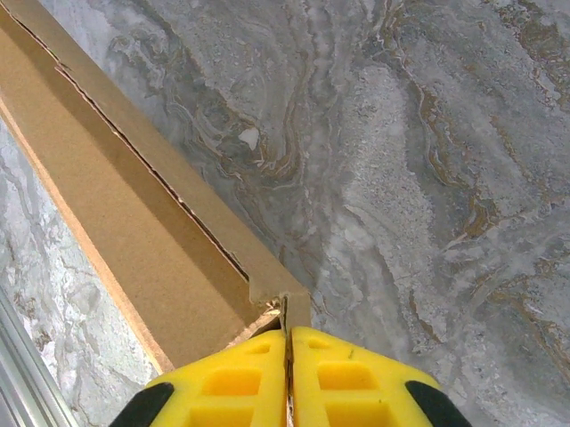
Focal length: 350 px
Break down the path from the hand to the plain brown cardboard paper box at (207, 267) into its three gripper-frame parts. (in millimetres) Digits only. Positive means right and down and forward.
[-28, -5, 29]

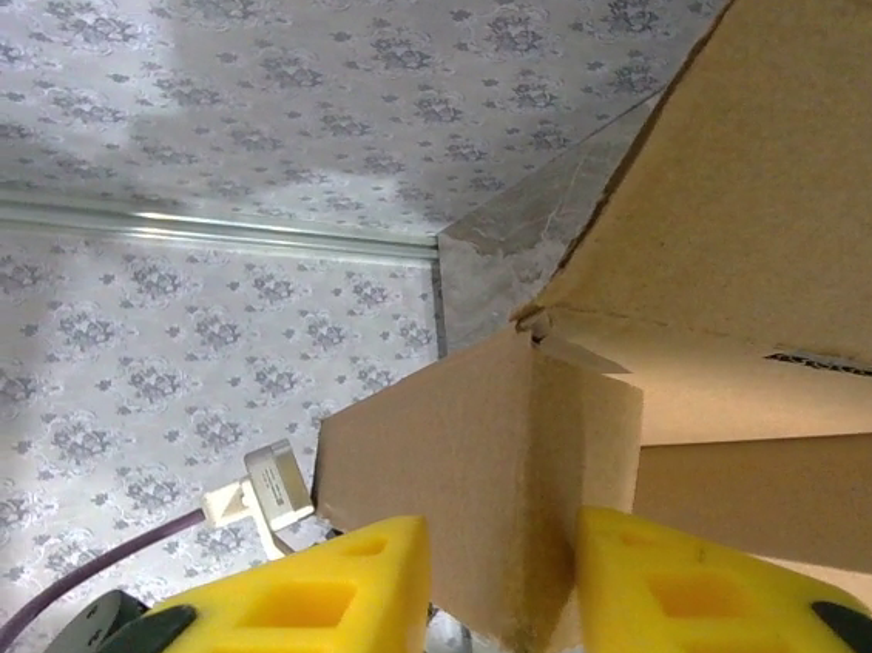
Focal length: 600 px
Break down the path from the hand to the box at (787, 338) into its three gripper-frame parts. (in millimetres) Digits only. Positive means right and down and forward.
[49, -24, 22]

